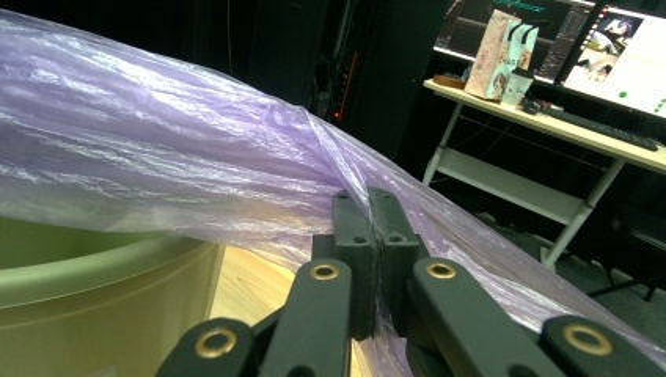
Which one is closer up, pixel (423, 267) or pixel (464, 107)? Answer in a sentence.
Weighing pixel (423, 267) against pixel (464, 107) for camera distance, the nearer is pixel (423, 267).
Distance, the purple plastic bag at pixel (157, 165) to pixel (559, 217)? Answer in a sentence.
distance from the purple plastic bag at pixel (157, 165) to pixel (559, 217) is roughly 202.4 cm
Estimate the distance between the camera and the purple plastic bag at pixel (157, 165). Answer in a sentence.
From the viewpoint of this photo, the purple plastic bag at pixel (157, 165) is 11.1 cm away.
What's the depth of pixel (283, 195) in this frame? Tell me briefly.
Pixel (283, 195) lies at roughly 11.7 cm from the camera.
